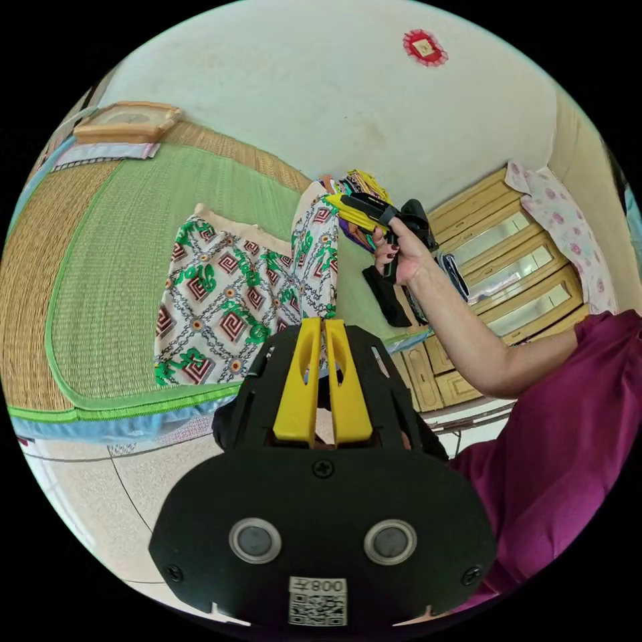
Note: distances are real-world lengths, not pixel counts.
### how far the spot at pixel (471, 269) from the spot at pixel (337, 174)
Tell me briefly.
I get 1.88 metres.

### Looking at this photo, what's the depth of the spot at pixel (471, 269)? Tell me briefly.
The spot at pixel (471, 269) sits about 1.84 metres away.

### From the camera's point of view, how much farther is the spot at pixel (337, 174) than the spot at pixel (249, 164)? Tell me briefly.
It's 0.47 metres farther away.

### Is the camera closer to the spot at pixel (467, 246) than to the spot at pixel (270, 322)? (yes/no)
no

